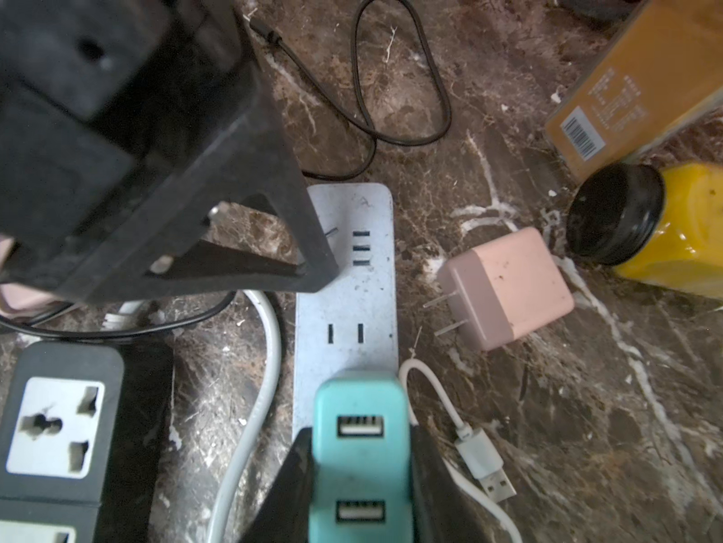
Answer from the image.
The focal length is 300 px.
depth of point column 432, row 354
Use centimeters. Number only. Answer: 15.4
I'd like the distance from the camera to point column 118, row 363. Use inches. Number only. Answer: 5.0
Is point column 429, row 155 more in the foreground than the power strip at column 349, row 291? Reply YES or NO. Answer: NO
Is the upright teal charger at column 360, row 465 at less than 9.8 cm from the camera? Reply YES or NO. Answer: YES
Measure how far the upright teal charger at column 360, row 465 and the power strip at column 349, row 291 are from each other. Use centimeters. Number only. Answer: 6.6
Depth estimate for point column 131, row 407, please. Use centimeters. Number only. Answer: 13.1
